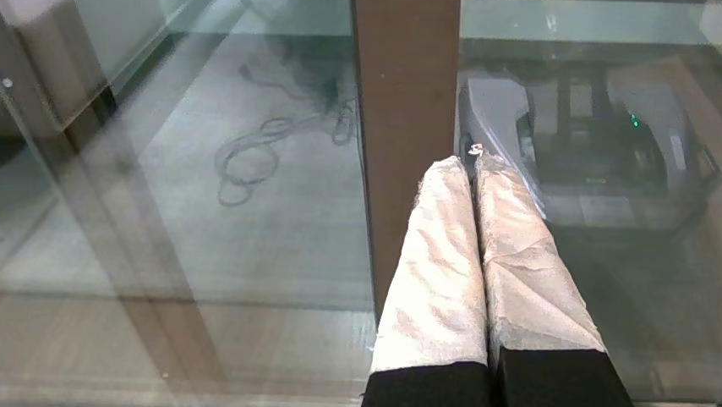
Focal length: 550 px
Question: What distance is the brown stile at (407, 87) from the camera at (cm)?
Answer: 47.3 cm

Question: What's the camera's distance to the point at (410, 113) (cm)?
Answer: 49.2 cm

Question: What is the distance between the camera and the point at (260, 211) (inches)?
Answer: 25.9 in

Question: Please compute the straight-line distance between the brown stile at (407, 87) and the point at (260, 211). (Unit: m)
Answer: 0.266 m

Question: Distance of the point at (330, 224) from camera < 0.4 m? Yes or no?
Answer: no

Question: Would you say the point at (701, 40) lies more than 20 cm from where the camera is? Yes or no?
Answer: yes

